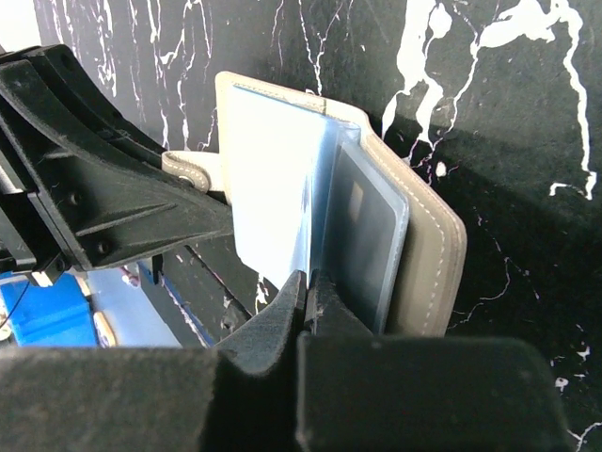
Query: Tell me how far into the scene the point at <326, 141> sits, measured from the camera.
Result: 0.144 m
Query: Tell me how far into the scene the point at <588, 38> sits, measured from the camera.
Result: 0.089 m
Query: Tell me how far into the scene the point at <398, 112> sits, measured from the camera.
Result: 0.136 m
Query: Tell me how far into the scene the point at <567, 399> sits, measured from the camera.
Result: 0.112 m
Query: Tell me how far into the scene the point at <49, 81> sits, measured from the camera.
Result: 0.196 m
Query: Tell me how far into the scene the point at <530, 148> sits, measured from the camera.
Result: 0.105 m
